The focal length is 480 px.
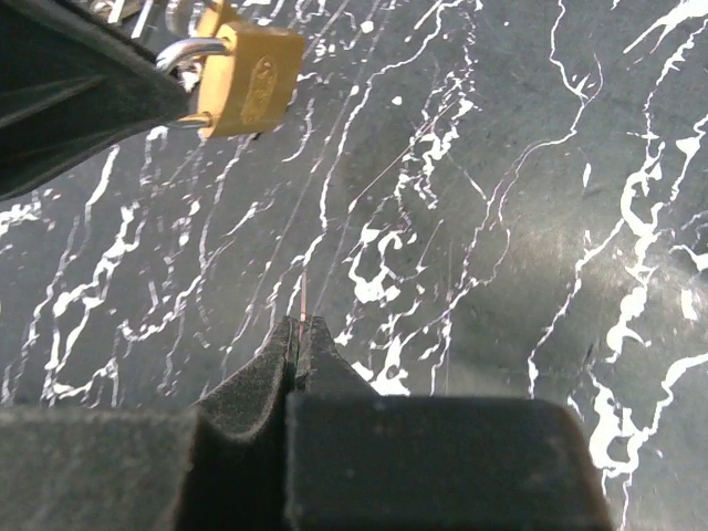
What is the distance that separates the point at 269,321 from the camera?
285 mm

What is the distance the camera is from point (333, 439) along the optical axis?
32 millimetres

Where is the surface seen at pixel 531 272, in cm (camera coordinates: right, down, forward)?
(8.3, 0.3, 23.1)

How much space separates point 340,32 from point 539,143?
0.427ft

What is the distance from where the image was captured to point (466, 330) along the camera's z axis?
9.48 inches

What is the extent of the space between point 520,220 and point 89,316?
30.5cm

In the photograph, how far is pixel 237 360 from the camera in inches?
11.51

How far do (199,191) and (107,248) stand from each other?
9.2 centimetres

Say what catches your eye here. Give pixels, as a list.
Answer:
- key (302, 310)

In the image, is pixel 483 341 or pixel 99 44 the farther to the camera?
pixel 483 341

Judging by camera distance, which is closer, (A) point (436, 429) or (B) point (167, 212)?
(A) point (436, 429)

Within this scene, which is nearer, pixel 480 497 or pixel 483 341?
pixel 480 497

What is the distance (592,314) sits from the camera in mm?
220

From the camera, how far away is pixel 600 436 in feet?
0.710

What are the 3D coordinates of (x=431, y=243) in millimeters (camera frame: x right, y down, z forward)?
(40, -11, 250)

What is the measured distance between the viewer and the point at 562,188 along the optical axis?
0.228 metres

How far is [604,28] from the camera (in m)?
0.225

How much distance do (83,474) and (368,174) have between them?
0.806 feet
